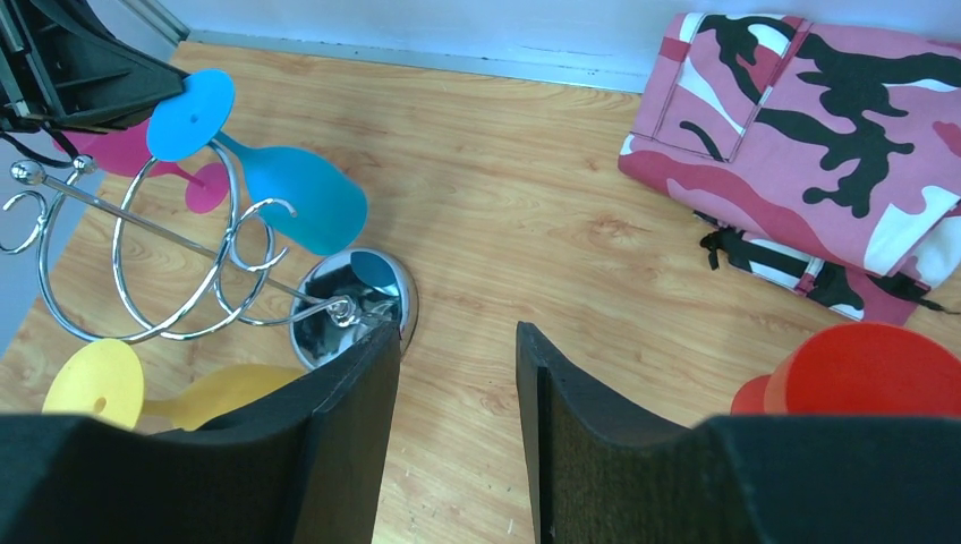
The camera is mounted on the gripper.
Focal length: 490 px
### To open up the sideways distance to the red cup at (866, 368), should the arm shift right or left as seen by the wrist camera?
left

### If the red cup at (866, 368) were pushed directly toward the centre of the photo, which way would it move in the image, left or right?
left

